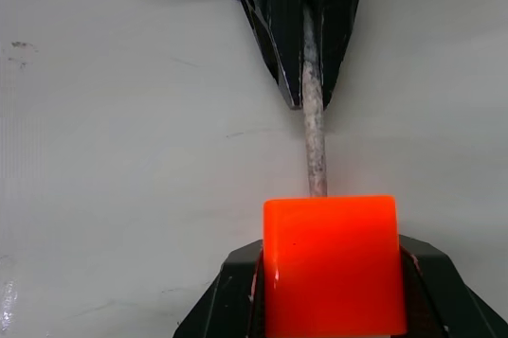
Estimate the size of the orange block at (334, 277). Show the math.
True size ≈ 2.9 cm
Edges: (332, 198), (336, 336)
Size in pixels = sqrt((336 - 332)^2 + (336 - 198)^2) = 138 px
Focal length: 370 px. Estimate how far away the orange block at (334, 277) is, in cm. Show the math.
Depth = focal length * true size / size in pixels = 370 * 2.9 / 138 = 7.8 cm
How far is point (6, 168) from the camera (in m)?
0.10
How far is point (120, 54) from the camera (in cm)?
11.4
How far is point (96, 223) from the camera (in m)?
0.10
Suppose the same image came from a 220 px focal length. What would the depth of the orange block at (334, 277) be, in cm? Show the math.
Depth = focal length * true size / size in pixels = 220 * 2.9 / 138 = 4.6 cm
